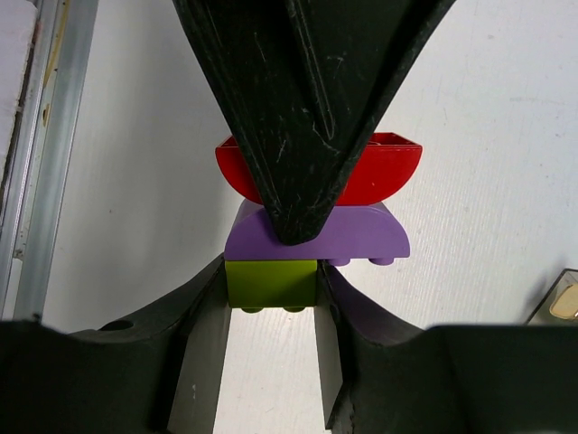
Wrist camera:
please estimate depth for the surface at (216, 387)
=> 113 mm
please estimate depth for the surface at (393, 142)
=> 130 mm
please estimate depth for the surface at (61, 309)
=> 278 mm
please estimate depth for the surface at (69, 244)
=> 277 mm
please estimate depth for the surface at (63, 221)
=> 276 mm
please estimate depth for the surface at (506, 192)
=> 347 mm
